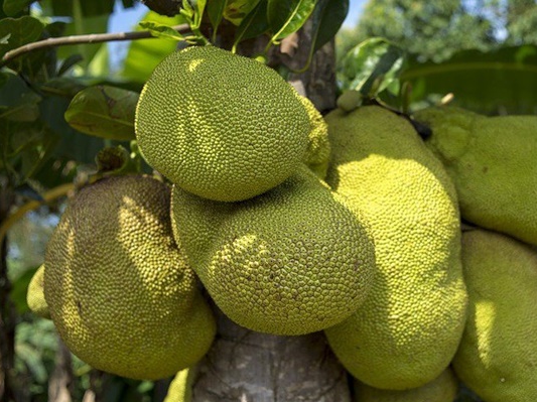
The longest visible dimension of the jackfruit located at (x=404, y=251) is 51 cm.
